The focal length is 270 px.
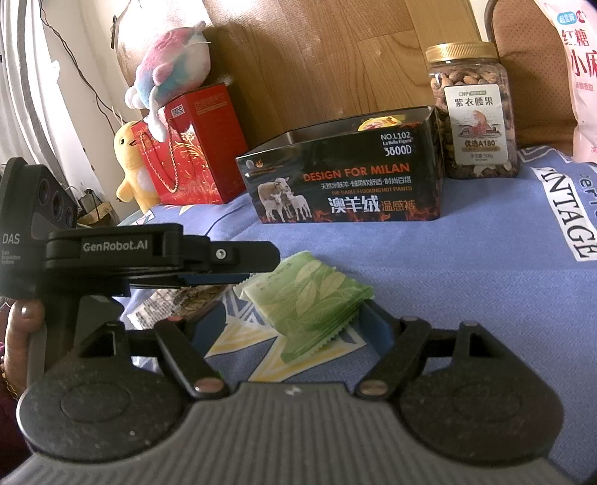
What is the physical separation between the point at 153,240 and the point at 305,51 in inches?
15.27

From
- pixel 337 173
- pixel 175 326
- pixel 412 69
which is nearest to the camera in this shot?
pixel 175 326

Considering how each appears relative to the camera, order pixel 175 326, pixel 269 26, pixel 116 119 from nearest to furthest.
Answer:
pixel 175 326, pixel 269 26, pixel 116 119

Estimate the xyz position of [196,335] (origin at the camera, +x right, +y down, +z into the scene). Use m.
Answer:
(-0.034, 0.035, 0.091)

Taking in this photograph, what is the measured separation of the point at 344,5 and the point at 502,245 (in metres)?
0.361

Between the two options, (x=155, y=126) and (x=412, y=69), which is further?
(x=155, y=126)

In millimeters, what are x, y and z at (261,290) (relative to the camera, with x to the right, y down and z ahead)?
(-20, 34, 182)

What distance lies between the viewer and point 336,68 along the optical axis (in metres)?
0.355

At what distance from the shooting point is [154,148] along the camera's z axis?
0.470 m

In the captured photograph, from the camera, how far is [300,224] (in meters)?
0.293

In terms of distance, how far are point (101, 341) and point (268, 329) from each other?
0.392ft

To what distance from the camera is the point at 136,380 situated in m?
0.052

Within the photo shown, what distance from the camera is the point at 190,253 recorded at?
12.3 cm

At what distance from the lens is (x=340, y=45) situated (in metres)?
0.328

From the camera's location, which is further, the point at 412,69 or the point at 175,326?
the point at 412,69

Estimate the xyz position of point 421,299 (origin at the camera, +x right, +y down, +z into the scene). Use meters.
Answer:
(0.078, 0.036, 0.151)

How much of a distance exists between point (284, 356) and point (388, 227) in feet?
0.477

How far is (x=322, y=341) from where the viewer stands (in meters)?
0.139

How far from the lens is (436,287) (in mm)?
152

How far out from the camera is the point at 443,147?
26.3cm

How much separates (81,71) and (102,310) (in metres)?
0.858

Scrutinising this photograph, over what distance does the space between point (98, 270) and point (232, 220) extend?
9.61 inches

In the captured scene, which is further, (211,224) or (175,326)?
(211,224)
